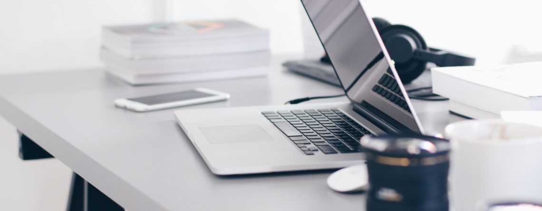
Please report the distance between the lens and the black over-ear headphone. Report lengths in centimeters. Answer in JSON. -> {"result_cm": 147}
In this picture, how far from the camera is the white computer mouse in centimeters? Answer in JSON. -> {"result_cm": 101}
